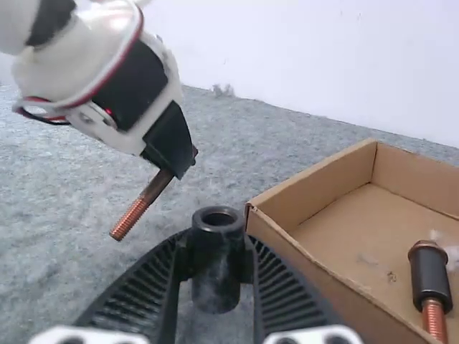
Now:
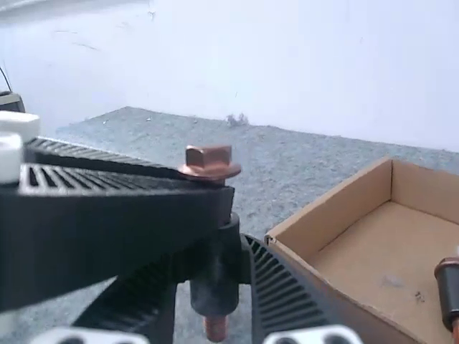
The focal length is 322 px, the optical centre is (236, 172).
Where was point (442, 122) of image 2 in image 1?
[427, 111]
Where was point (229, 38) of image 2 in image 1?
[222, 1]
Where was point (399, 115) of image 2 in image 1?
[386, 100]
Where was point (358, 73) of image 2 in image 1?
[351, 53]
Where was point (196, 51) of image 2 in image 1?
[186, 12]
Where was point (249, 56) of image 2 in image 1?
[241, 24]
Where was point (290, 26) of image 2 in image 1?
out of view
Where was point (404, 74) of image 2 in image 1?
[397, 59]
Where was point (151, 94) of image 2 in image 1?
hidden
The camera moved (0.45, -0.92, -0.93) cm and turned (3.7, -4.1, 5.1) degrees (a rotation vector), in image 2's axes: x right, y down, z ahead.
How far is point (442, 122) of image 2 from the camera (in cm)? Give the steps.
Match in image 1: (427, 111)
Lens distortion: small
Corrected for the turn = (427, 111) rotated by (-3.7, 4.1, -5.1) degrees = (451, 112)
Shift in y = 112 - 122 = -10 px
Pixels from centre = 112 - 172 = -60 px
Depth = (focal length * move down - pixels from centre * move ahead) / shift = (322 * (-0.92) - (-60) * (-0.93)) / (-10) = (-296.24 - 55.8) / (-10) = -352.04 / (-10) = 35.2 cm
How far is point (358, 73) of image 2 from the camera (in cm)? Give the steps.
Match in image 1: (351, 53)
Lens distortion: small
Corrected for the turn = (351, 53) rotated by (-3.7, 4.1, -5.1) degrees = (364, 63)
Shift in y = 63 - 73 = -10 px
Pixels from centre = 63 - 172 = -109 px
Depth = (focal length * move down - pixels from centre * move ahead) / shift = (322 * (-0.92) - (-109) * (-0.93)) / (-10) = (-296.24 - 101.37) / (-10) = -397.61 / (-10) = 39.8 cm
